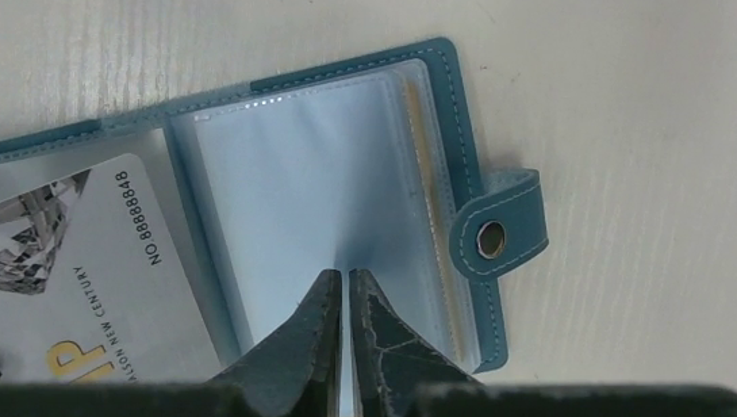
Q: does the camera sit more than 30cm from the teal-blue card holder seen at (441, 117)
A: No
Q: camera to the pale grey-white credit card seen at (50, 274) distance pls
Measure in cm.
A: 13.0cm
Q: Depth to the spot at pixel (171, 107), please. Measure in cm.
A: 16.1cm
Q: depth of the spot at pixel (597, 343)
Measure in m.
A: 0.189m
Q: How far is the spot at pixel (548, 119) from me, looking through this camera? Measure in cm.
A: 17.1cm
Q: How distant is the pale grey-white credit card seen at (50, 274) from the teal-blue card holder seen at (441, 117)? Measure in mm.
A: 107mm
